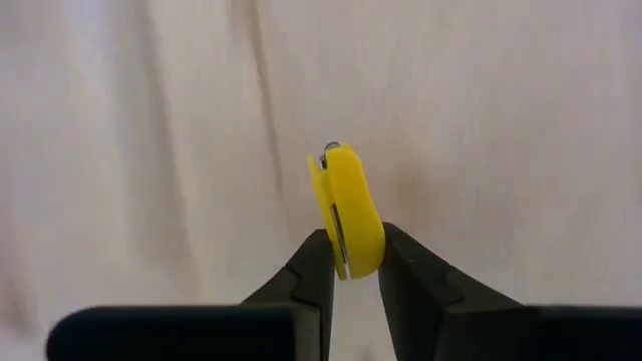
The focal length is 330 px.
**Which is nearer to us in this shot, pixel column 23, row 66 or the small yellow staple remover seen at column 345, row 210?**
the small yellow staple remover seen at column 345, row 210

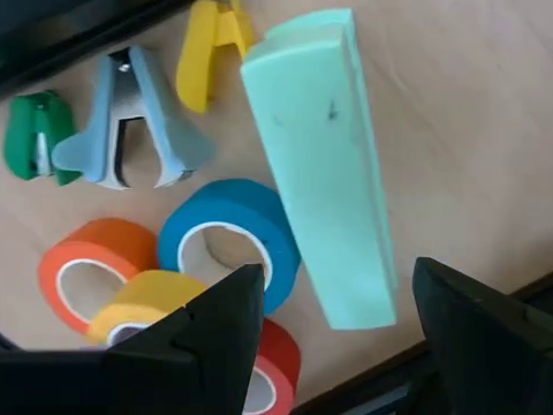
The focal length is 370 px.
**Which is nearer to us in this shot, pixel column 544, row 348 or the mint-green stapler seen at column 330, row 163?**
pixel column 544, row 348

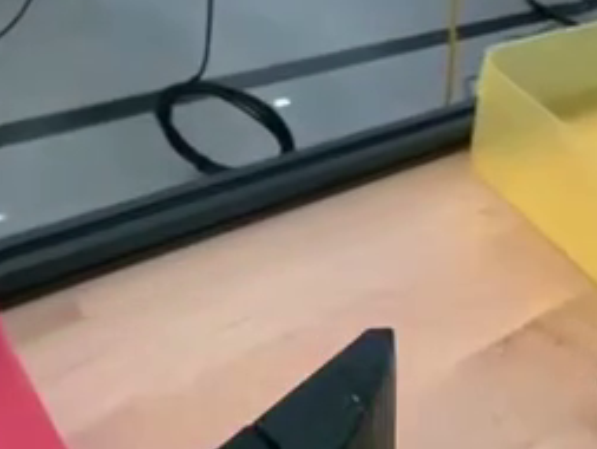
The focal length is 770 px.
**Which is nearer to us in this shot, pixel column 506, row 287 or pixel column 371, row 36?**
pixel column 506, row 287

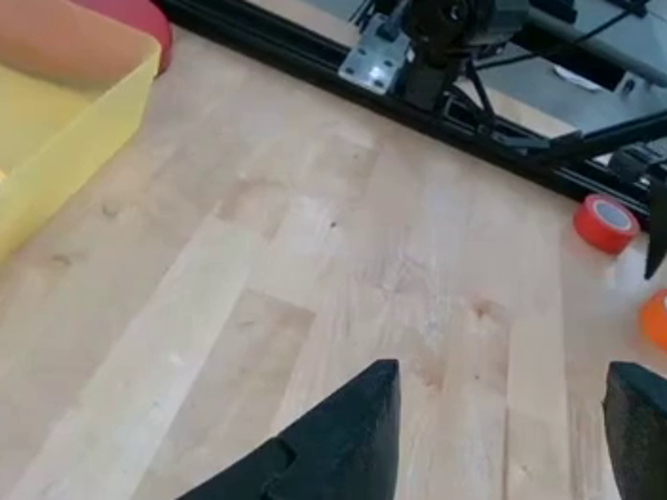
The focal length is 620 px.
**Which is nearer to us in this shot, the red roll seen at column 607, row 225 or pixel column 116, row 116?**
pixel column 116, row 116

